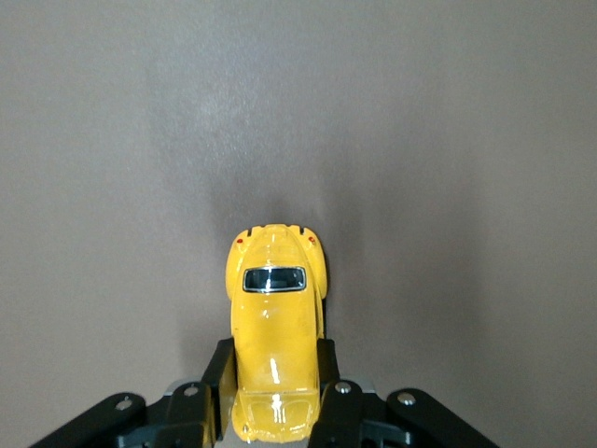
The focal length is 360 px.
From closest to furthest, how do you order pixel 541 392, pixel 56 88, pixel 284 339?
pixel 284 339
pixel 56 88
pixel 541 392

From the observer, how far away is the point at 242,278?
15.3 cm

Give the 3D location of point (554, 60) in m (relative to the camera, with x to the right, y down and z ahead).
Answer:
(0.122, -0.080, 0.172)

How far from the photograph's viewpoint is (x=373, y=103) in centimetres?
17.3

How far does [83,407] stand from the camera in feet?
0.61

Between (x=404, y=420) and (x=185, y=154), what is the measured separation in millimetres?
143

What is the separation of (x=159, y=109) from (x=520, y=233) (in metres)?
0.19

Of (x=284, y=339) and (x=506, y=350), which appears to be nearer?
(x=284, y=339)

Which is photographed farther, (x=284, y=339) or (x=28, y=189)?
(x=28, y=189)

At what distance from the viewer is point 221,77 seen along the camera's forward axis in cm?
17.0

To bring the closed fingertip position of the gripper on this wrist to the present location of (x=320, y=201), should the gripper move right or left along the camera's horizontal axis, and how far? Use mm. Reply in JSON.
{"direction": "right", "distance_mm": 20}

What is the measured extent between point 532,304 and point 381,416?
124mm

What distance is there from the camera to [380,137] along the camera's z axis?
0.574 feet

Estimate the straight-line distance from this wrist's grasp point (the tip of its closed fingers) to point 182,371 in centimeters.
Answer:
5.7

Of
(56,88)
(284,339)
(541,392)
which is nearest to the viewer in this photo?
(284,339)

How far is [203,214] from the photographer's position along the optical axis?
177 millimetres

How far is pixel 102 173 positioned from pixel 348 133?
12.1 cm

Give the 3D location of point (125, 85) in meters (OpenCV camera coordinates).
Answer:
(-0.083, -0.066, 0.170)

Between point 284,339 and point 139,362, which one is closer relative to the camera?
point 284,339

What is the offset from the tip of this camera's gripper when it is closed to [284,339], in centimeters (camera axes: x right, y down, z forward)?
(0.4, -1.4, -1.7)

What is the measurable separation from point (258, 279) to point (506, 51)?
15.8cm

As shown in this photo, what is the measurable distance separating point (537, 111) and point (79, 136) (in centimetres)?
22.3

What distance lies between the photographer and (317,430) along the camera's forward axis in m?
0.09

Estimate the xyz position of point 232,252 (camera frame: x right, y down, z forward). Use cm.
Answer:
(-3.1, 1.2, 16.4)

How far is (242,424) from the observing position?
0.15m

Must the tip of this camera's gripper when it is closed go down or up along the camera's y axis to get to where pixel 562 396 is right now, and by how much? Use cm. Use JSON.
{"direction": "down", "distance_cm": 3.2}

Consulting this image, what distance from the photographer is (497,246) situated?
0.18 metres
